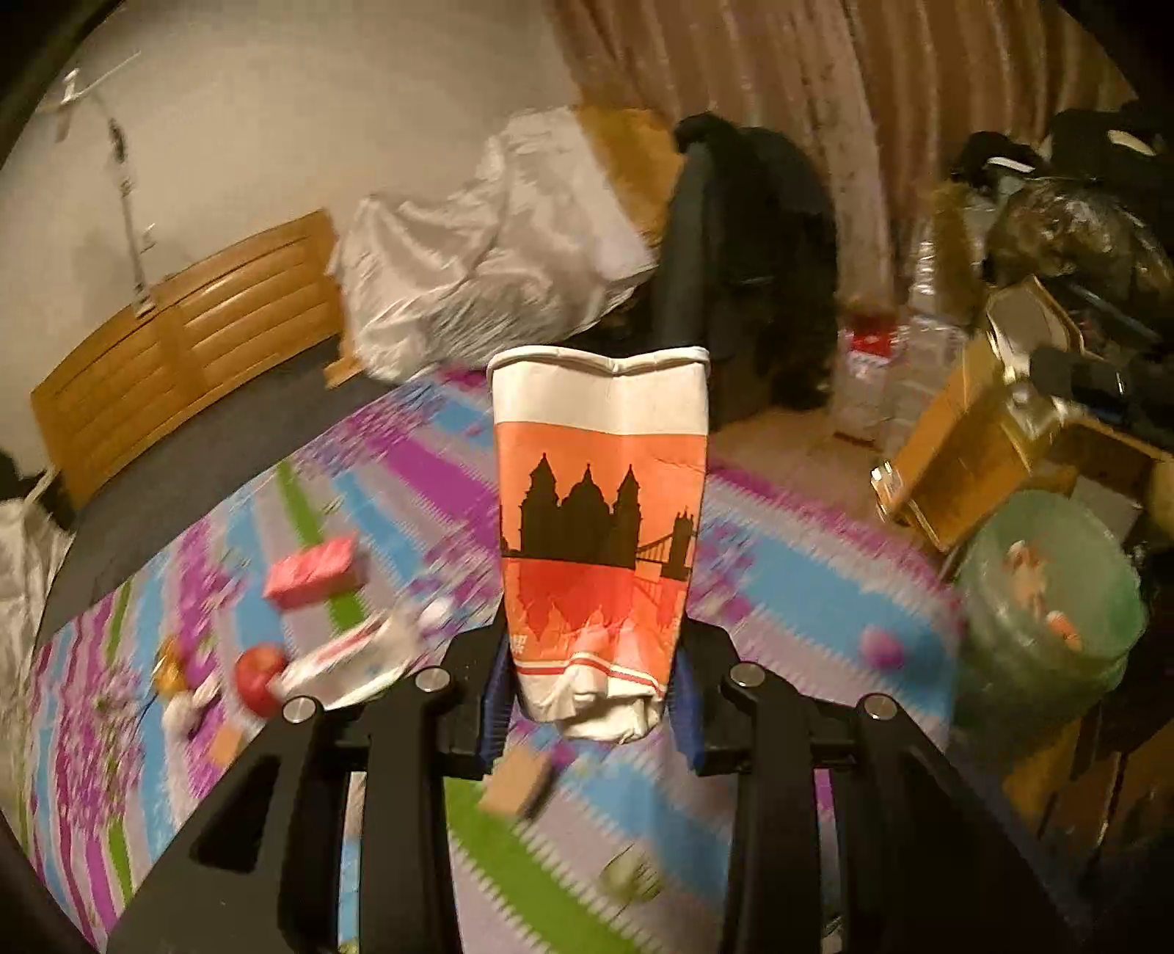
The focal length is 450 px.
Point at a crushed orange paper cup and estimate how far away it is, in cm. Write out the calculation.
Location: (602, 544)
Edges: (500, 545), (694, 544)
Size in the image = √((694 − 500)² + (545 − 544)²) = 194 px
True size ≈ 4.0 cm
Distance from the camera = focal length × true size / size in the image = 450 × 4.0 / 194 = 9.3 cm
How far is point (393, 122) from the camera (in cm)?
125.7
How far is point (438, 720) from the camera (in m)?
0.068
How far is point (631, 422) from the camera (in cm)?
9.3
